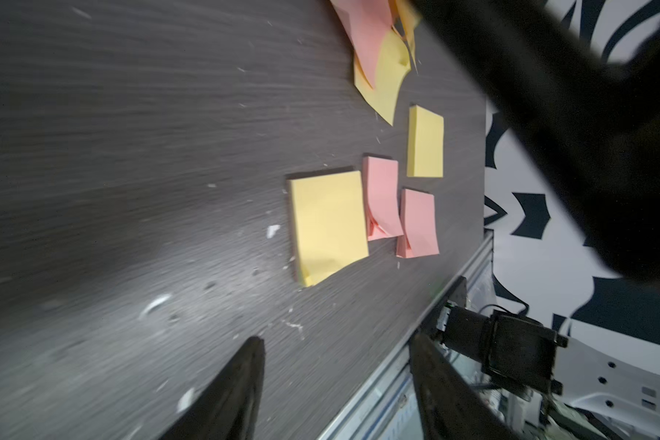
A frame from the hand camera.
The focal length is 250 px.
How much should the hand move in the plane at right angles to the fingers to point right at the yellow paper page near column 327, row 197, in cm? 0.4 to the left, then 0.8 up
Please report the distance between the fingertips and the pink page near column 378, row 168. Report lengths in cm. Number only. 18.1
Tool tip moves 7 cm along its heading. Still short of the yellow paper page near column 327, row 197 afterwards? Yes
